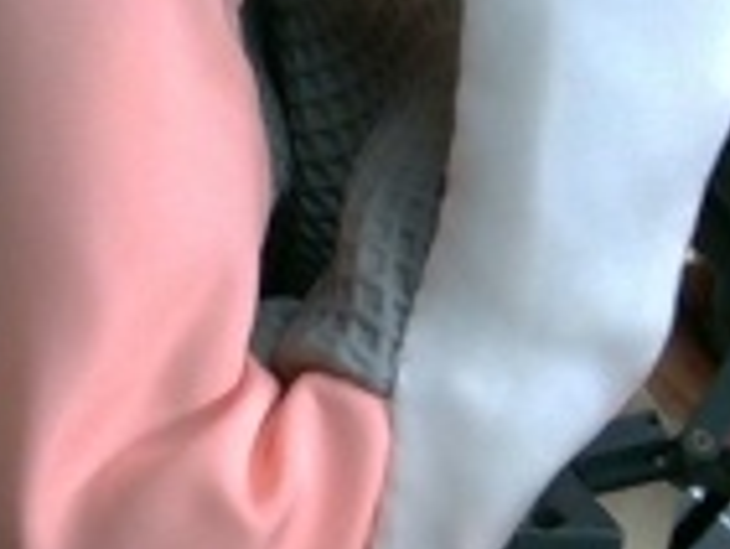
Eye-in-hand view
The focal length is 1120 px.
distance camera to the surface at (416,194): 2.9 inches.
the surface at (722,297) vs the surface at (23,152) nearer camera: The surface at (23,152).
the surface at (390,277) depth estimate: 2.9 inches.
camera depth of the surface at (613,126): 2.8 inches.
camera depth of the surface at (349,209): 3.1 inches.
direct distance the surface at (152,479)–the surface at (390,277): 0.8 inches.
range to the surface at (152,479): 2.7 inches.
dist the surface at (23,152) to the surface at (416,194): 1.0 inches.
